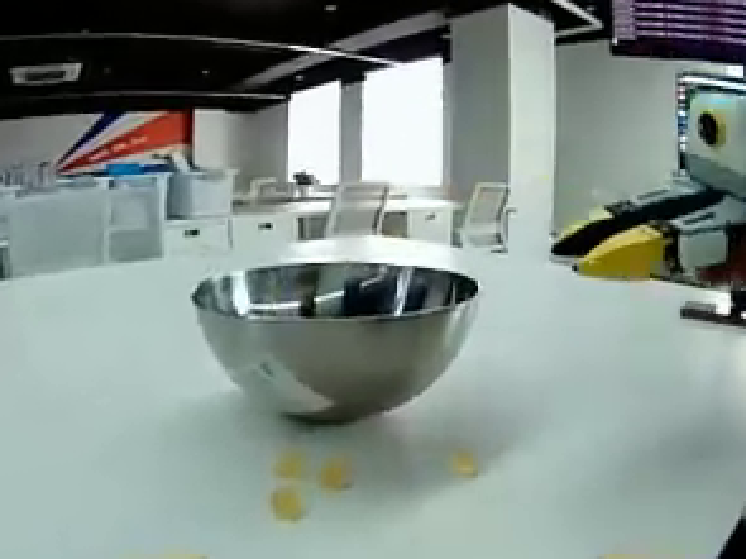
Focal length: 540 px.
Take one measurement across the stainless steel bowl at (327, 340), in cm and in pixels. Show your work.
Real span: about 15.7 cm
Edges: (208, 342), (461, 342)
Span in the image = 461 - 208 = 253 px
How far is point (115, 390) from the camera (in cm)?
39.9
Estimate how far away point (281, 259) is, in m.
1.126
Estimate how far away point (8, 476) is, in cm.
25.3
